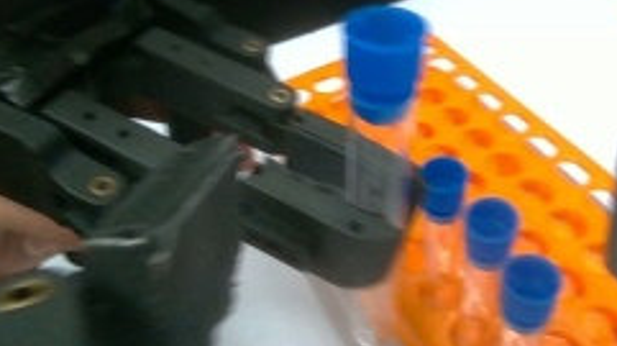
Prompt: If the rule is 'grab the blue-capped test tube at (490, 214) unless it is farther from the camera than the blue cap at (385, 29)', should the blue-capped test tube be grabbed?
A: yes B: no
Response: B: no

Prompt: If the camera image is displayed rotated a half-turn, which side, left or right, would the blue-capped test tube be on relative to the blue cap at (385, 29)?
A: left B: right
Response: A: left

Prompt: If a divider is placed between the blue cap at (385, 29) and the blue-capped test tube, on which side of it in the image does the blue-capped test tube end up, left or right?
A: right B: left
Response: A: right

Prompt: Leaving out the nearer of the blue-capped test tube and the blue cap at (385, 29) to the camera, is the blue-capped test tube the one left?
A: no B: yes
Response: B: yes

